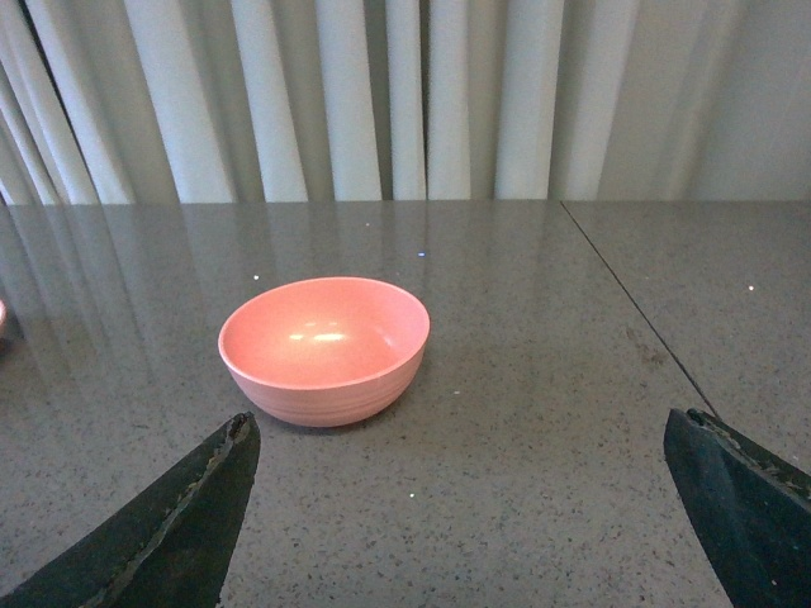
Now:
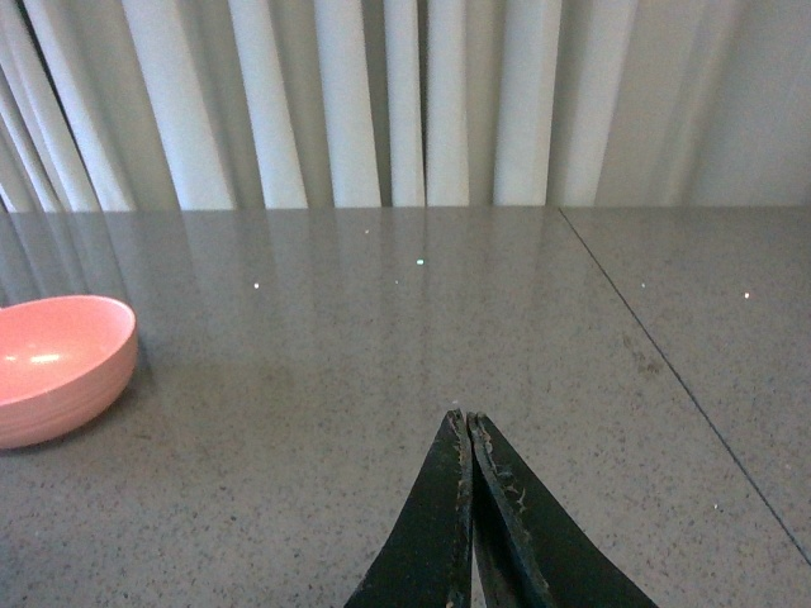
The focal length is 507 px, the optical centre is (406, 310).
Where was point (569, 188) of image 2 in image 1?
[571, 182]
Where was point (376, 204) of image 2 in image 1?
[377, 198]
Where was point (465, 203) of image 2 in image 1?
[467, 197]
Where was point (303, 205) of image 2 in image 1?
[303, 199]
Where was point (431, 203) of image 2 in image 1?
[432, 197]
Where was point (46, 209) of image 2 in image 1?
[44, 202]
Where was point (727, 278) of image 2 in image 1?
[732, 270]
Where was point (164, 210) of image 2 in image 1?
[163, 203]
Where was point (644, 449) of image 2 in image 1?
[649, 439]
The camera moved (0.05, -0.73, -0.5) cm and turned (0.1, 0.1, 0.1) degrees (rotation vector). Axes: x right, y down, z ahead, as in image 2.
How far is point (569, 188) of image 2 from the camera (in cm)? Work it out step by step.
Same point in image 1: (571, 182)
Lens distortion: small
With the camera's turn undone = (571, 182) rotated by (-0.1, -0.1, -0.1) degrees = (570, 183)
Parallax in y = 183 - 188 = -5 px, too small to triangulate
Depth by eye ≈ 73.1 cm
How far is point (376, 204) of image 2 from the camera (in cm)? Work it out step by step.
Same point in image 1: (377, 198)
Lens distortion: small
With the camera's turn undone = (377, 198) rotated by (-0.1, -0.1, -0.1) degrees = (376, 199)
Parallax in y = 199 - 204 = -5 px, too small to triangulate
Depth by eye ≈ 73.1 cm
